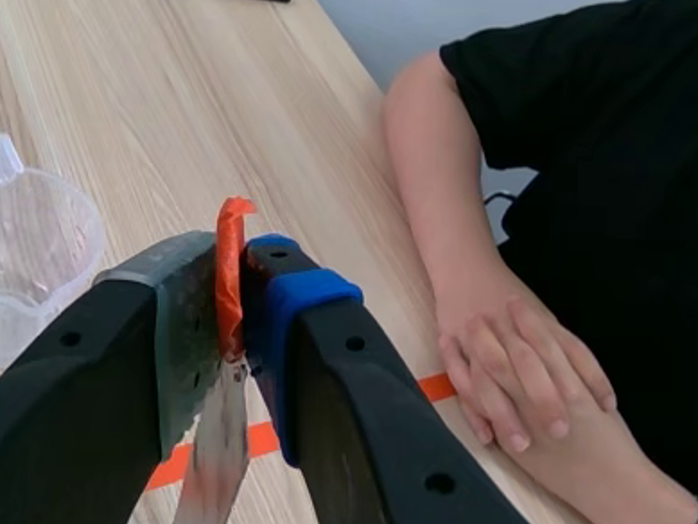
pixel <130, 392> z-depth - 9.4 cm
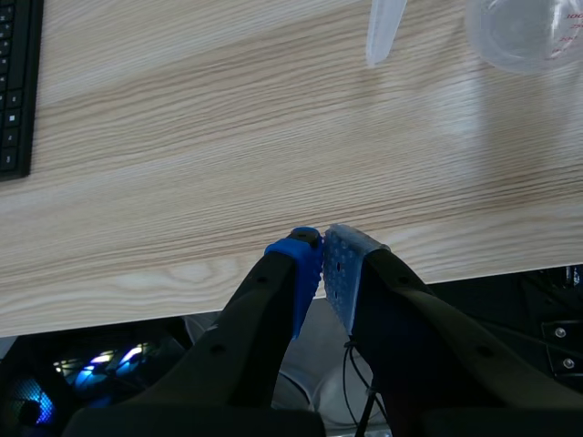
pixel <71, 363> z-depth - 82.2 cm
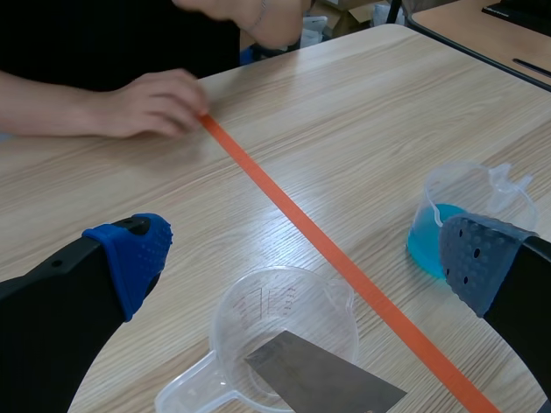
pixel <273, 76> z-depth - 58.6 cm
